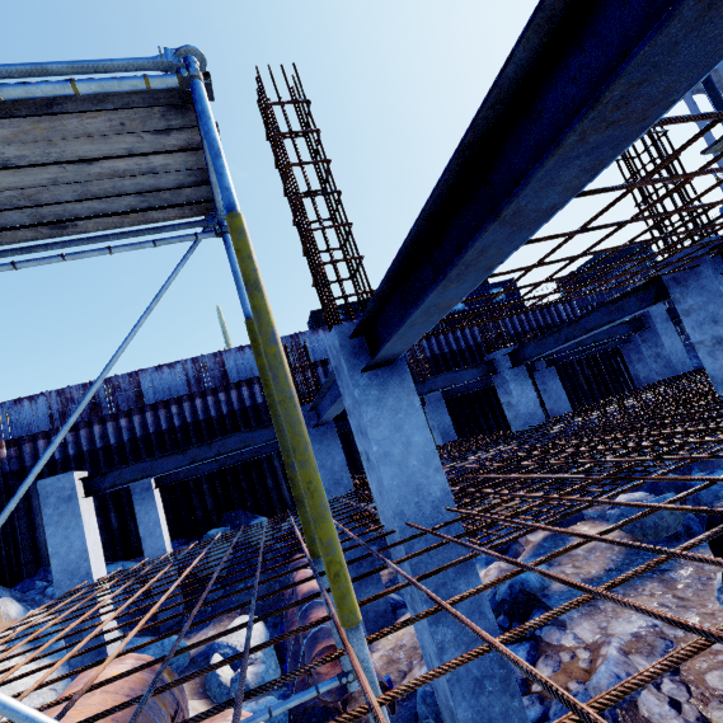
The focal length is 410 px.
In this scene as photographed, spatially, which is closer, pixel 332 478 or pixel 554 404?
pixel 332 478

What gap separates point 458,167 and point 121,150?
231 cm

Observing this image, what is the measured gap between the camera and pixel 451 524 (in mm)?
3390

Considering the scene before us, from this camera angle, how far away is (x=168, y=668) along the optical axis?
4015 millimetres

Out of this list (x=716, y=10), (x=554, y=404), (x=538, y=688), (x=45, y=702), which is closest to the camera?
(x=716, y=10)

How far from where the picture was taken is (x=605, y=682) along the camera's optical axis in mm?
4001

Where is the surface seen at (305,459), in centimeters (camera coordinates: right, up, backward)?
(-25, -45, -184)

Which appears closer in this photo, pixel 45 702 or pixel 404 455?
pixel 404 455

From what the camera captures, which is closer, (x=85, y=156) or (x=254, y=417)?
(x=85, y=156)

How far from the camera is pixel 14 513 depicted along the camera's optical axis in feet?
49.0

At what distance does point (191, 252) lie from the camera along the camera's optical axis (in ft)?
11.9

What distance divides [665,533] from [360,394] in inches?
272

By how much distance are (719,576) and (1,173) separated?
24.9ft

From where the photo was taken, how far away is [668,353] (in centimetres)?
1121

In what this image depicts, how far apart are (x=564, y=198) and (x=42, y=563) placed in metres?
20.1

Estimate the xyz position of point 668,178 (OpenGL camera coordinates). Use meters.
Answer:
(1.71, 1.01, -2.31)

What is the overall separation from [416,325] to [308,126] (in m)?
3.62

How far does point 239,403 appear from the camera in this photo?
707 inches

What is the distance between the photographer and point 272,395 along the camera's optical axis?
3.37 metres

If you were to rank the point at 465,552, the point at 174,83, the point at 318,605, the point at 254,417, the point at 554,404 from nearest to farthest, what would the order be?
the point at 174,83 < the point at 465,552 < the point at 318,605 < the point at 554,404 < the point at 254,417

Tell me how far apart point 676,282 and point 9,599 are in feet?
55.8

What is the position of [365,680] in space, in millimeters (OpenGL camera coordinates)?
(14, -1129, -1402)

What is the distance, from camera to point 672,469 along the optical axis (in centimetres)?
289
